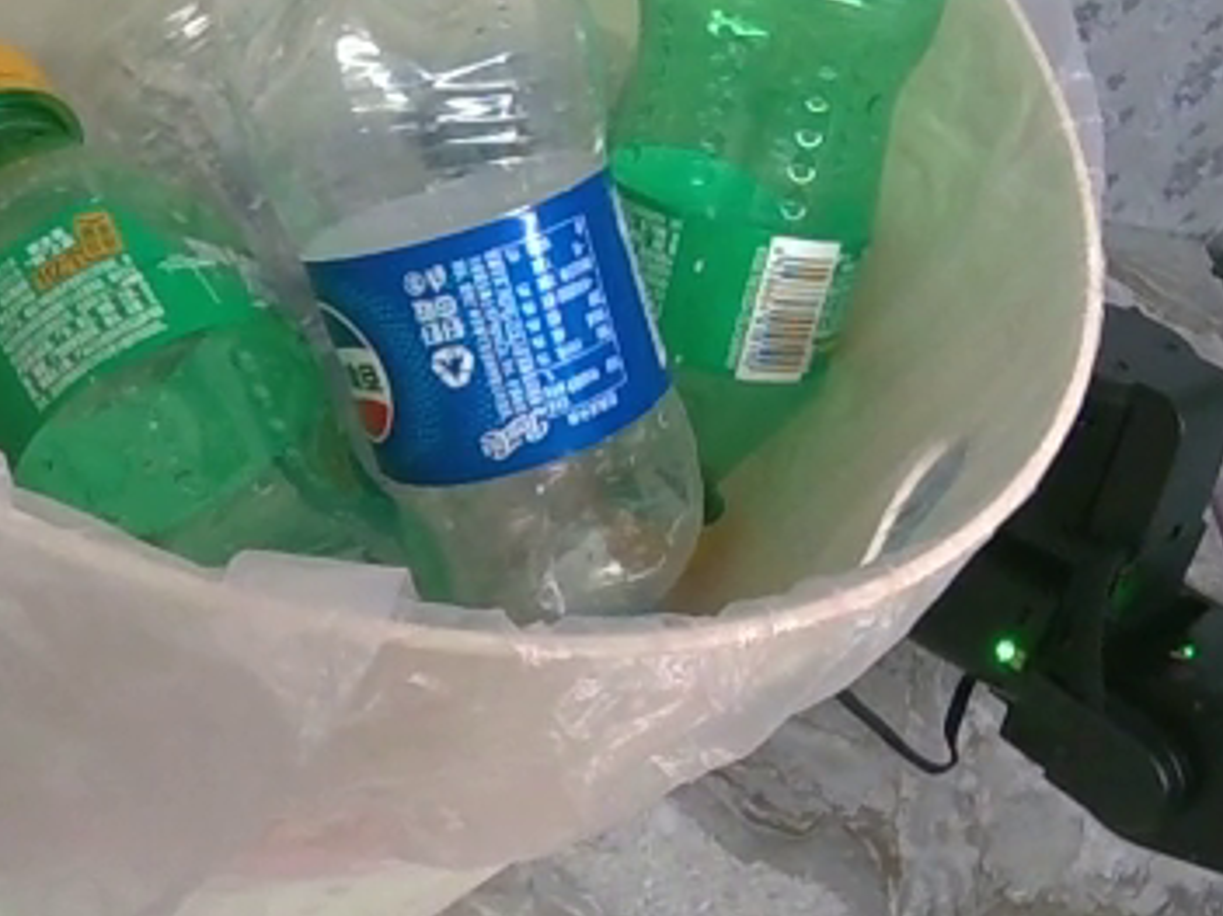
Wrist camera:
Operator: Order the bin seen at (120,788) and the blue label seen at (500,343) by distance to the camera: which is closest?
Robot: the bin
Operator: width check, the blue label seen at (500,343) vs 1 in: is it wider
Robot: yep
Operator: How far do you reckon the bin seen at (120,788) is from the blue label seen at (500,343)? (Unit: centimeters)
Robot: 10.5 cm
